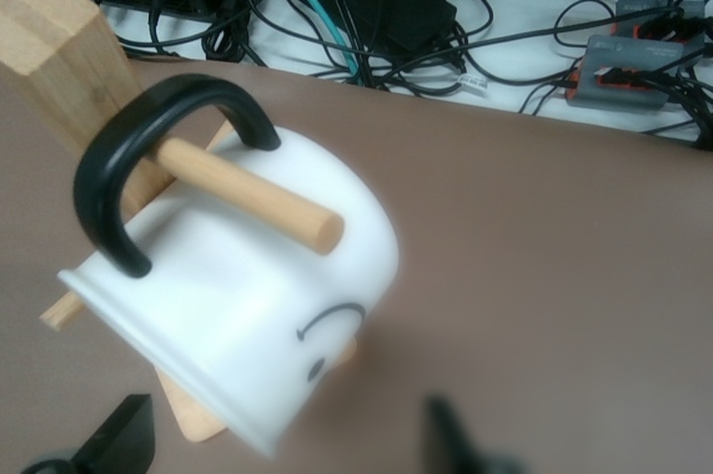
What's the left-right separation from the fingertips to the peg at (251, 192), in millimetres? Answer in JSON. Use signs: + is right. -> {"right_mm": -4}
